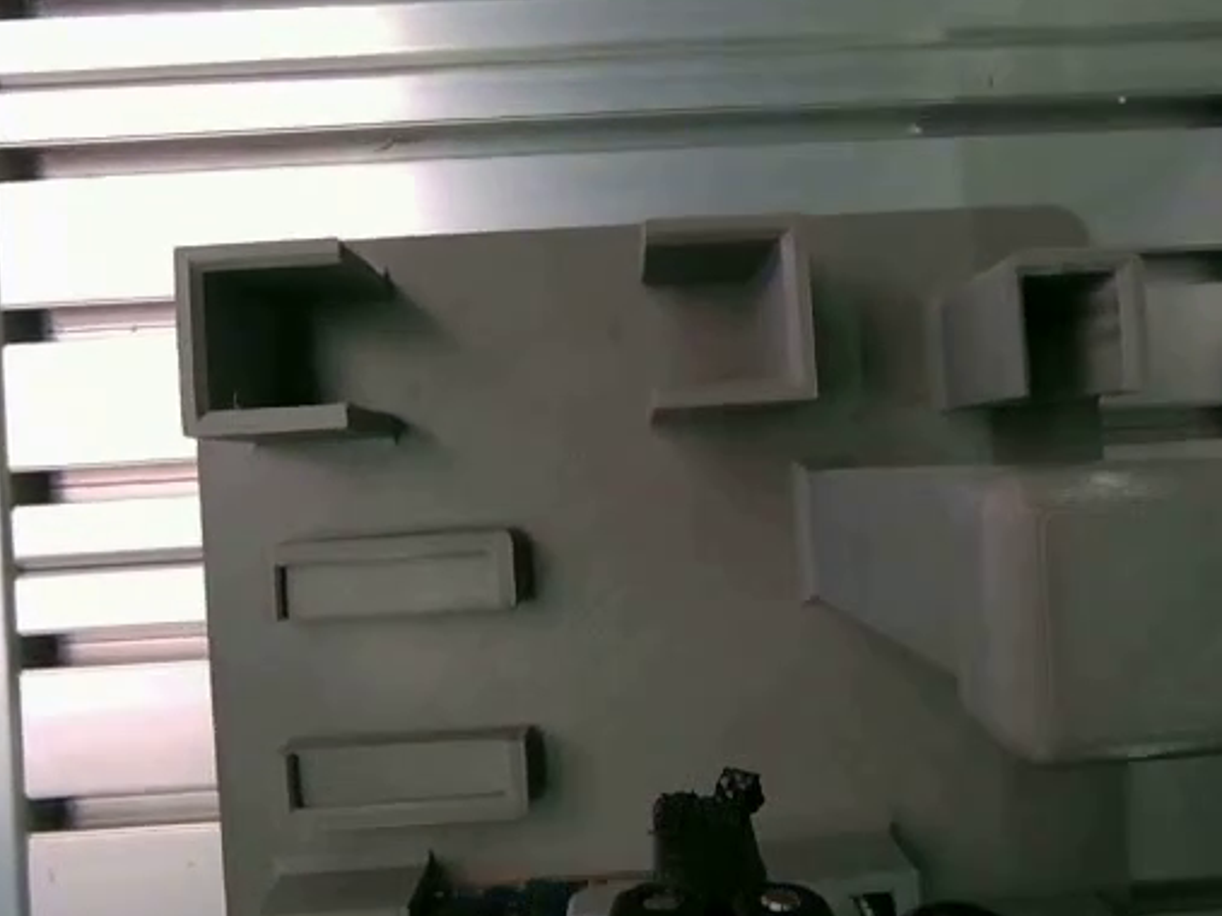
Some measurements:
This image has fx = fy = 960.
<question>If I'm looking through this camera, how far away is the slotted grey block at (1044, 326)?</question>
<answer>Roughly 22.0 cm.</answer>
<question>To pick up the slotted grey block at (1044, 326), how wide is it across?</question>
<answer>Close to 4.8 cm.</answer>
